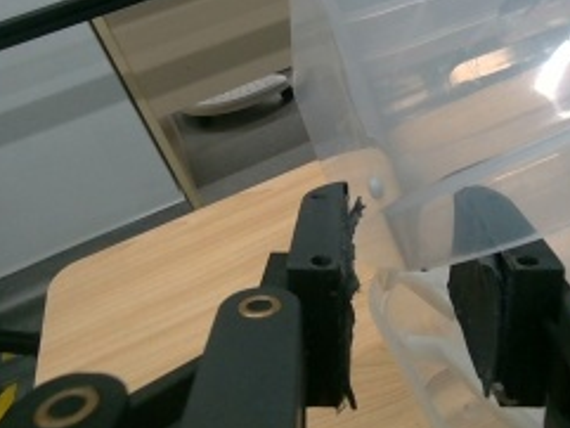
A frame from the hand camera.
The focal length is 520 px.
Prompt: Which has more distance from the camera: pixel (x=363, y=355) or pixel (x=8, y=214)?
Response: pixel (x=8, y=214)

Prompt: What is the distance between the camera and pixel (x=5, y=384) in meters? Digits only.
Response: 1.29

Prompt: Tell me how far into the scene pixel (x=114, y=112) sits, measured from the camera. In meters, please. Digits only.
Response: 1.36

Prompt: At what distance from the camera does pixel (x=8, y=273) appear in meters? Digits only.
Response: 1.51

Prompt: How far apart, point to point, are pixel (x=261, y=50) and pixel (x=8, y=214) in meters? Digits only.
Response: 0.79

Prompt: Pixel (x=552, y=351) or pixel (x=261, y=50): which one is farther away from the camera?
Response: pixel (x=261, y=50)

